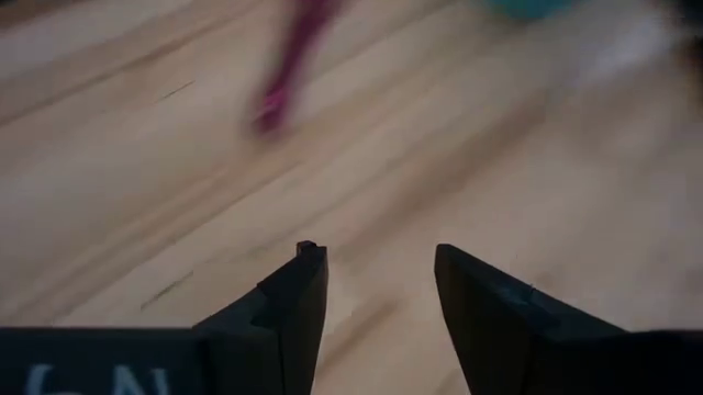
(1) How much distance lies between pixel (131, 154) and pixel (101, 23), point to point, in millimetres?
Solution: 91 mm.
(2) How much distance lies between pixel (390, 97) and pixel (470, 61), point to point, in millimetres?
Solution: 95 mm.
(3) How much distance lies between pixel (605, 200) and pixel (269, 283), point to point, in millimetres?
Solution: 404 mm.
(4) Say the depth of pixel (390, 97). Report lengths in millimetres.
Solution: 299 mm.
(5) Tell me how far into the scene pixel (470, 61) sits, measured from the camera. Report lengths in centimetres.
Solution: 33.2 cm.
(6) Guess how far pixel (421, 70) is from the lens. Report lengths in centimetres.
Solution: 31.3 cm.
